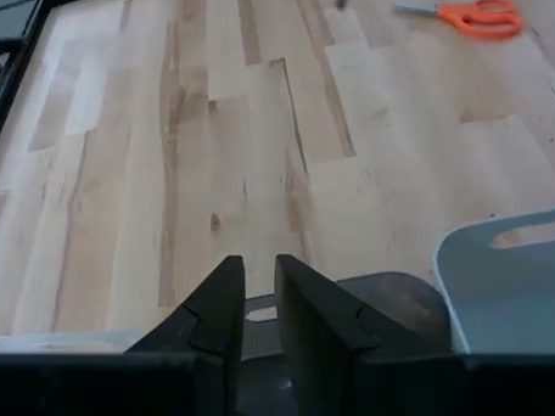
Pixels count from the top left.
Tell me how to nudge the arm so it's aiming right at the orange scissors @ (483, 18). Report lengths in cm. -> 24.6 to the right / 9.3 up
